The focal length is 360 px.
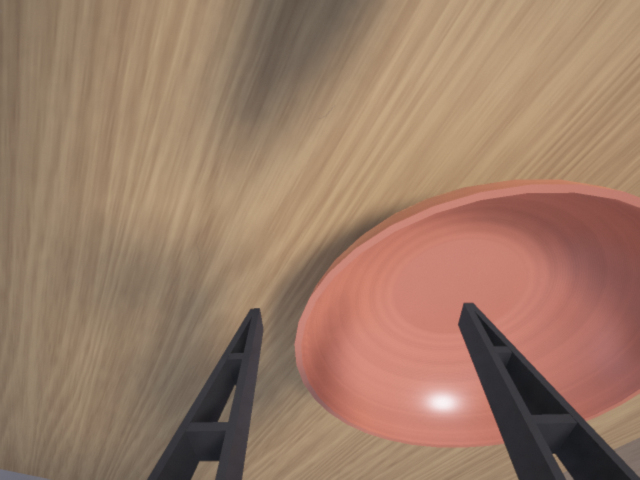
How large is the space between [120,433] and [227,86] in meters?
0.318

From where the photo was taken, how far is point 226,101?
14.9 centimetres

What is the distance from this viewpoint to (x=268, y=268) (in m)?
0.201

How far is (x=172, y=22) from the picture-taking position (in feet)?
0.435

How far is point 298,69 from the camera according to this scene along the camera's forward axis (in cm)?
14.1

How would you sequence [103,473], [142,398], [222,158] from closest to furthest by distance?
[222,158] → [142,398] → [103,473]

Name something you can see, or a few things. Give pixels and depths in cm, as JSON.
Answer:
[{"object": "bowl", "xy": [497, 262], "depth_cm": 19.0}]

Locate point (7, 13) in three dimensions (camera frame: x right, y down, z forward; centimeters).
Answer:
(-11.5, -8.3, 13.2)

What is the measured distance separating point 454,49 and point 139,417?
0.338 m

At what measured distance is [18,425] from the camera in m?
0.311

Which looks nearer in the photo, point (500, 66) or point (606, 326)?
point (500, 66)

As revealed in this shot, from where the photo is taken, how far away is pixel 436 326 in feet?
0.720

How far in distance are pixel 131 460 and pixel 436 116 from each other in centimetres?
40.0

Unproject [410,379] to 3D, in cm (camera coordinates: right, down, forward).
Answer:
(5.8, 8.9, 22.9)

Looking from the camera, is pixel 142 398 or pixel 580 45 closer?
pixel 580 45

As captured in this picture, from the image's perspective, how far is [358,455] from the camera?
0.329 metres

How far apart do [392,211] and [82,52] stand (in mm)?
145

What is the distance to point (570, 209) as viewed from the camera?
0.153m
